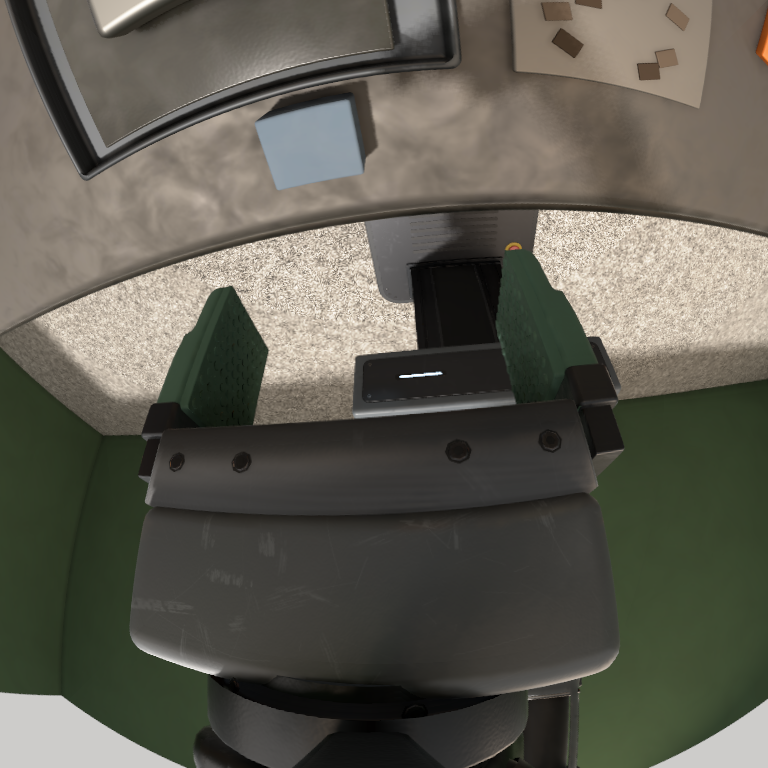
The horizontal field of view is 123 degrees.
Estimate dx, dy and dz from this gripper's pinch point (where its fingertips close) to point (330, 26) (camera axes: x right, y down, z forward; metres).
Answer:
(-0.035, -0.234, 0.038)

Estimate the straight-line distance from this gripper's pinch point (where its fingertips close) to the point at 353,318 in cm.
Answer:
136.8

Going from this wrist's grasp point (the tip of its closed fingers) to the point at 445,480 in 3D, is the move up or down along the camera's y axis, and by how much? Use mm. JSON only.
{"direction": "down", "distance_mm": 47}

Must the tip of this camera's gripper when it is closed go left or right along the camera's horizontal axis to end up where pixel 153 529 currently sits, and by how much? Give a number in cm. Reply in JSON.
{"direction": "left", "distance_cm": 4.4}

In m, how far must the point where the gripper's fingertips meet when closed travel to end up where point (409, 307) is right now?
1.325

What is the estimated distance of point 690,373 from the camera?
70.20 inches

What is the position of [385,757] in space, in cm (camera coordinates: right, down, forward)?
(0.0, 3.0, 1.7)

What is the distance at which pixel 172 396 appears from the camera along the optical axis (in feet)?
0.295

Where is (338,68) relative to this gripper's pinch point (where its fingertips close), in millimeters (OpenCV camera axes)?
(-33, -230, 83)

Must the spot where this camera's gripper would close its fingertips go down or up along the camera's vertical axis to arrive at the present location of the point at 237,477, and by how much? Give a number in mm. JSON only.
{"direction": "down", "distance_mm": 49}

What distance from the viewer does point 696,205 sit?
0.931 ft

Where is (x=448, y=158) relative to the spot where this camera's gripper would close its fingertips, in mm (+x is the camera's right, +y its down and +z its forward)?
(67, -186, 163)

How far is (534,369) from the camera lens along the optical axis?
9.3cm

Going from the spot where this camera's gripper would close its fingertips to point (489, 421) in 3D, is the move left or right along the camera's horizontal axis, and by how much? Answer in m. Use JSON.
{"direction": "right", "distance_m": 0.025}

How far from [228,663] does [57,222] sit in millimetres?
538

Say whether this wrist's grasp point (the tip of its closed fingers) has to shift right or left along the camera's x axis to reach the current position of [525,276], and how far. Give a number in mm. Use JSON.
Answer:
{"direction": "right", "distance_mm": 47}

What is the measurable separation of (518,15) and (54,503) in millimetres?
3385

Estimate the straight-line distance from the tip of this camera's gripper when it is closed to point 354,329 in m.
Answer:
1.416

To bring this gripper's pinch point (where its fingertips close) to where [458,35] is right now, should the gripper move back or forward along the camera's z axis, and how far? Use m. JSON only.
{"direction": "forward", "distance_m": 0.042}

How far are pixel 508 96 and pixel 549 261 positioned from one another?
1.117 m
